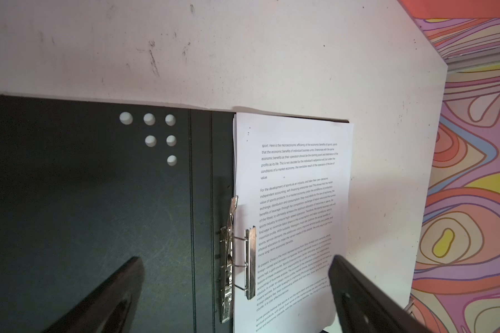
| remaining stroke from the gripper tips to the metal spine clip | 0.061 m |
